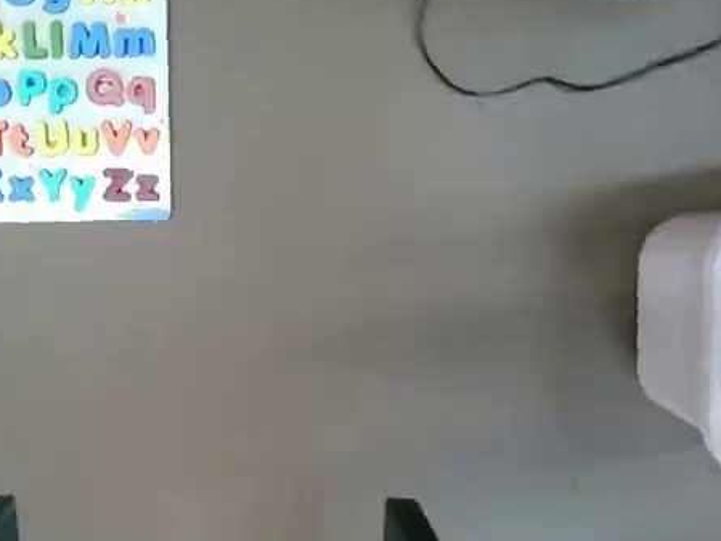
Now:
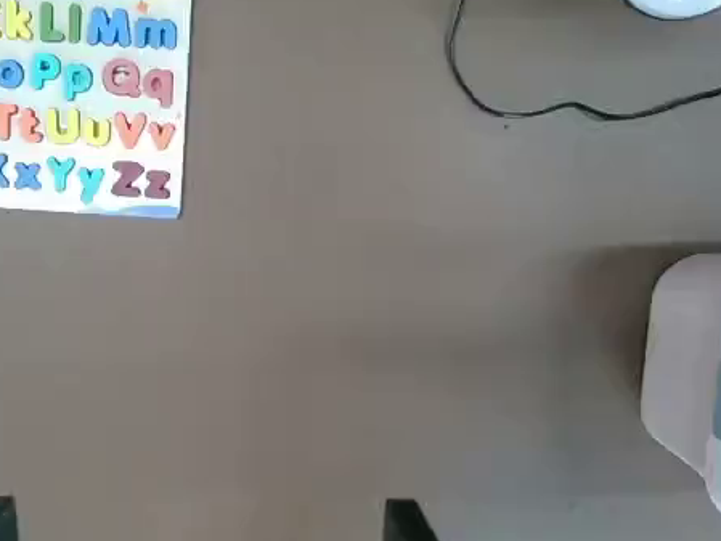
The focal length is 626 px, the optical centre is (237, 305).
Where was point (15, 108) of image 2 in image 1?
[5, 124]
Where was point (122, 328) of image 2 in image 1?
[123, 329]
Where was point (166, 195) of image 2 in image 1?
[156, 197]
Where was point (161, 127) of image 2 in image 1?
[146, 132]
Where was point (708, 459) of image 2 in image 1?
[704, 418]
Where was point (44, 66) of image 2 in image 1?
[30, 82]
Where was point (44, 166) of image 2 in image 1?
[36, 178]
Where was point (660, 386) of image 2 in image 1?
[653, 346]
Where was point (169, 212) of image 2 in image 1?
[160, 214]
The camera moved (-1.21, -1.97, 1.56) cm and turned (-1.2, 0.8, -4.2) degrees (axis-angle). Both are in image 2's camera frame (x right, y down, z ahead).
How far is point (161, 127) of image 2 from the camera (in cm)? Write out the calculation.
Same point in image 1: (146, 132)
Lens distortion: small
Corrected for the turn = (146, 132) rotated by (1.2, -0.8, 4.2) degrees = (150, 111)
Shift in y = 111 - 127 = -16 px
Pixels from centre = 111 - 305 = -194 px
Depth = (focal length * move down - pixels from centre * move ahead) / shift = (626 * (-1.97) - (-194) * 1.56) / (-16) = (-1233.22 - (-302.64)) / (-16) = -930.58 / (-16) = 58.2 cm
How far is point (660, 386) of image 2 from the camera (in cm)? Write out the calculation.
Same point in image 1: (653, 346)
Lens distortion: small
Corrected for the turn = (653, 346) rotated by (1.2, -0.8, 4.2) degrees = (636, 362)
Shift in x = 636 - 660 = -24 px
Pixels from centre = 636 - 237 = 399 px
Depth = (focal length * move right - pixels from centre * move ahead) / shift = (626 * (-1.21) - 399 * 1.56) / (-24) = (-757.46 - 622.44) / (-24) = -1379.9 / (-24) = 57.5 cm
